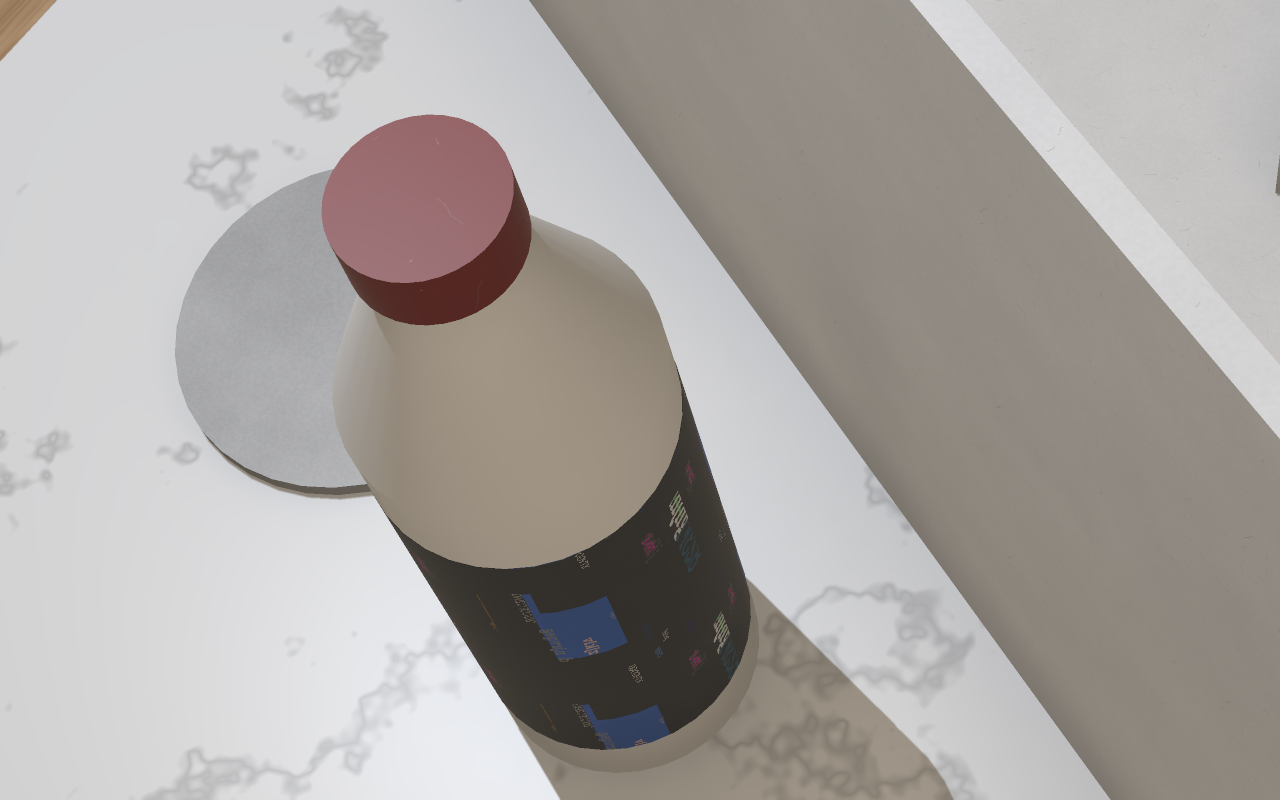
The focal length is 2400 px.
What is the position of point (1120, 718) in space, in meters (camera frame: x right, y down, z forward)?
(0.088, 0.058, 0.441)

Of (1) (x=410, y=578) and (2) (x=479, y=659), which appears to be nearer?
(2) (x=479, y=659)

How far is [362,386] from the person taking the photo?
39.5cm

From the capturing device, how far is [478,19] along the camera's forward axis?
2.002ft

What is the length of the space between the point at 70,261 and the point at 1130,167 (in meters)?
0.259

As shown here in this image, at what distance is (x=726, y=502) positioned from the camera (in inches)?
21.10

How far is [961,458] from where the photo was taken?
0.444 meters

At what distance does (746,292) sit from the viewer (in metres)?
0.554

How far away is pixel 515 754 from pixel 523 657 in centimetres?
6.8

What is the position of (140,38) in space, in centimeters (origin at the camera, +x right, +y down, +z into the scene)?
(-13.0, -9.4, 62.6)

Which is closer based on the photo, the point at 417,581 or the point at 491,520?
the point at 491,520

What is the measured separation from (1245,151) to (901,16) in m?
0.246

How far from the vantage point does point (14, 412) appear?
0.579m

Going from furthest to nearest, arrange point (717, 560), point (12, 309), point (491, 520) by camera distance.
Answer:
point (12, 309) → point (717, 560) → point (491, 520)

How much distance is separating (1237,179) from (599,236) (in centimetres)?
14.9

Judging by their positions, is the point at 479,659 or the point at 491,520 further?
the point at 479,659

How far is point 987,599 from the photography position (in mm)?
494

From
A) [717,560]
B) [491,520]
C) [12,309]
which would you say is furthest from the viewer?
[12,309]

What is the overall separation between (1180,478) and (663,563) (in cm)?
13.2

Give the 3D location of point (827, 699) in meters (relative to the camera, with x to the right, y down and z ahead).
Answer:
(0.040, 0.064, 0.511)

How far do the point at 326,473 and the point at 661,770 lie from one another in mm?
107

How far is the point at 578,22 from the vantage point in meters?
0.562

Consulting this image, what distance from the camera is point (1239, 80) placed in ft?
1.839
